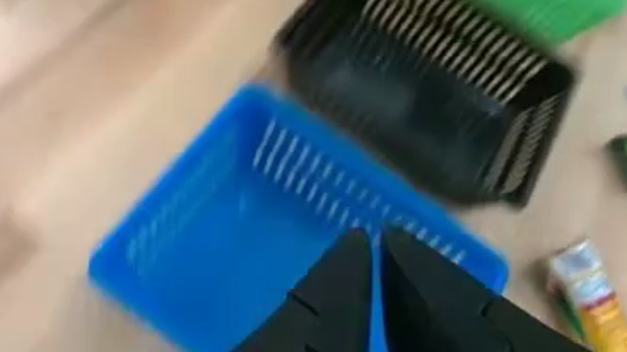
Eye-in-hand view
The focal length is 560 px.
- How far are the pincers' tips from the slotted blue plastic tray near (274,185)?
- My estimate: 19.8 centimeters.
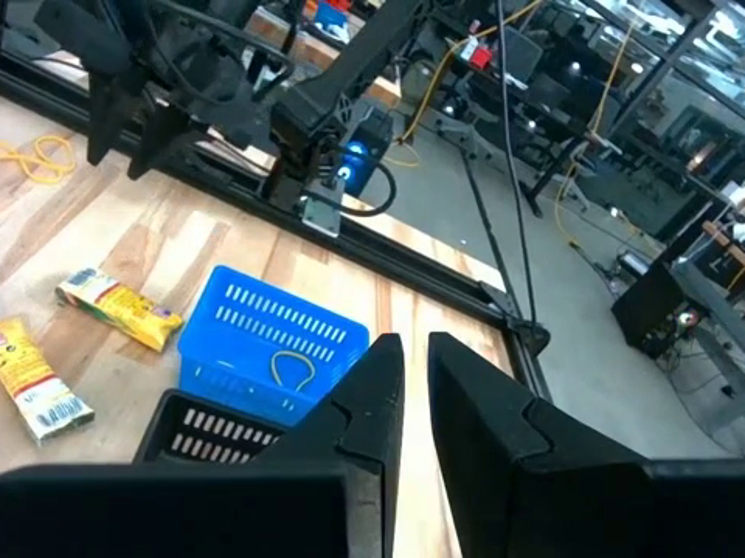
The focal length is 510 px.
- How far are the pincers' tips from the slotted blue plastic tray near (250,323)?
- My estimate: 38.2 centimeters.
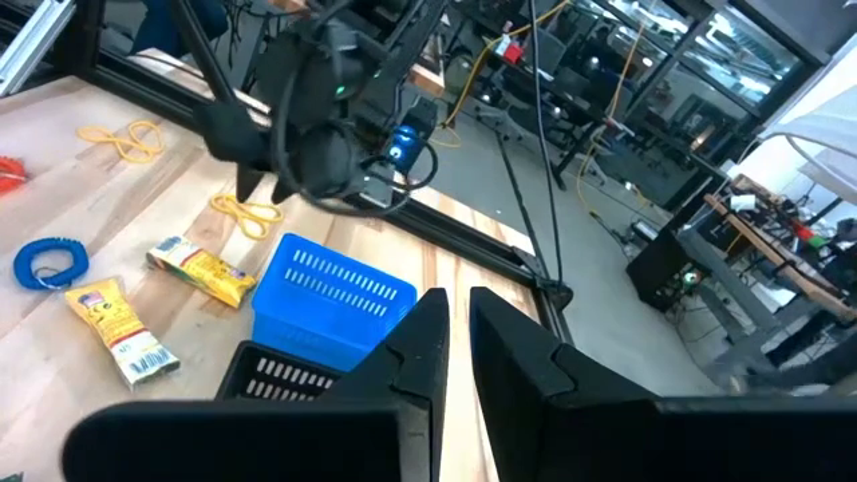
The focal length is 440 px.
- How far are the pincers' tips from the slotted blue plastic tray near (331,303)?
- My estimate: 38.8 centimeters.
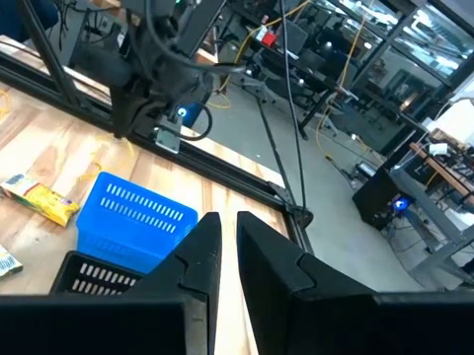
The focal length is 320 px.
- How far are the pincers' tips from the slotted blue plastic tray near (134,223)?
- My estimate: 38.7 centimeters.
